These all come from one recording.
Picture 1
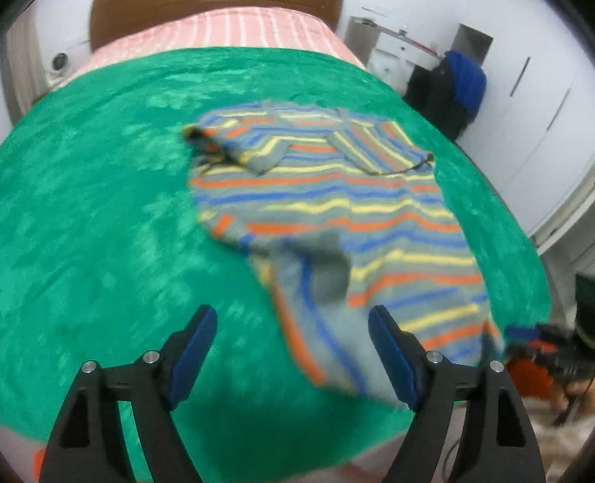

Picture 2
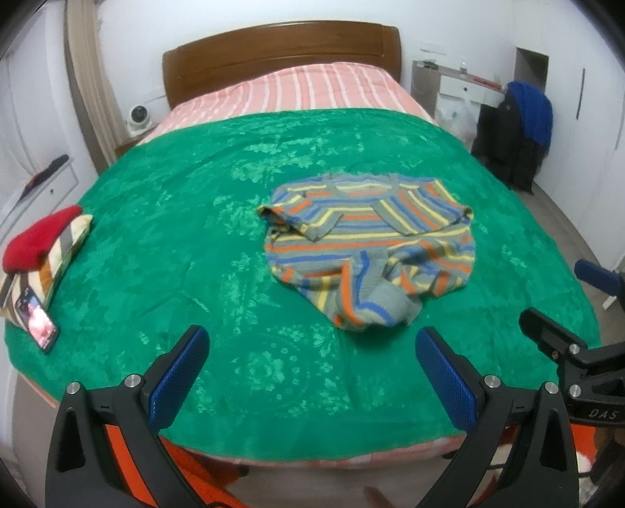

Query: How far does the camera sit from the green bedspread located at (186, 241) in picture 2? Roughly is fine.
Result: about 16 in
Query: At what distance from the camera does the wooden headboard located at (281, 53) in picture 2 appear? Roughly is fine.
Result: about 51 in
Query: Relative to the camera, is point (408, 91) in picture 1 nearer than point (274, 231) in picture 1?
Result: no
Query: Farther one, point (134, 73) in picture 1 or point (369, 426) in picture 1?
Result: point (134, 73) in picture 1
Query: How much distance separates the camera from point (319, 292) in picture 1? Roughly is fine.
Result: about 8 in
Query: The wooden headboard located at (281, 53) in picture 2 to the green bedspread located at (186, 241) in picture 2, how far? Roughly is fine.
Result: about 65 in
